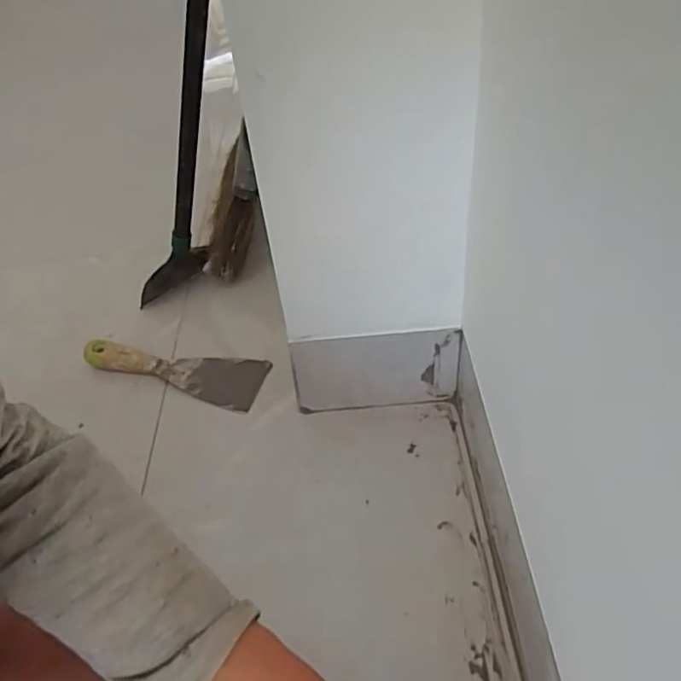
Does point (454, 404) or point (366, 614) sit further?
point (454, 404)

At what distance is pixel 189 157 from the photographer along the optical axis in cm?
61.5

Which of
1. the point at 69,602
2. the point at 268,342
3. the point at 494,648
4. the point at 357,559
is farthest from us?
the point at 268,342

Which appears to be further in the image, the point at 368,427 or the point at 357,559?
the point at 368,427

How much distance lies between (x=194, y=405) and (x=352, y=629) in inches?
10.91

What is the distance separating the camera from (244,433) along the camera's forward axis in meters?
0.60

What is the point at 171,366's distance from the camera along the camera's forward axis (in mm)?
653

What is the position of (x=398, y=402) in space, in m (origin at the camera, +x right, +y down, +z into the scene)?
(0.058, 0.061, 0.602)

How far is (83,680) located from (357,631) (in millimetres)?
194

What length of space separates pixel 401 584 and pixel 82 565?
25.9 centimetres

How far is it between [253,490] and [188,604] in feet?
0.78

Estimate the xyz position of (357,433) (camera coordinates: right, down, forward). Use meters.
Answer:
(0.016, 0.090, 0.588)

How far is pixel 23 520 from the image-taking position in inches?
12.17

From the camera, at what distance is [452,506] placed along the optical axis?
0.52 metres

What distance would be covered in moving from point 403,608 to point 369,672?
0.05 meters

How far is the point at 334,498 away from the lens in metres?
0.54

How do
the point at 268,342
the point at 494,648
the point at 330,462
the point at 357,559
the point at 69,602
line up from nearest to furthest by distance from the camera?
the point at 69,602 < the point at 494,648 < the point at 357,559 < the point at 330,462 < the point at 268,342

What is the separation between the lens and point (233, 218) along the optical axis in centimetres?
72.5

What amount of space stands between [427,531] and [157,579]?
10.12 inches

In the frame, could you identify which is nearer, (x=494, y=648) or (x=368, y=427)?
(x=494, y=648)

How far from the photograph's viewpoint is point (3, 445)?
30.8 cm

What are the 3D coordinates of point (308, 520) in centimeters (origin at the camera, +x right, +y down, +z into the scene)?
(-2.8, 15.7, 53.1)

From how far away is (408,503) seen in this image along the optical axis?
0.53 metres
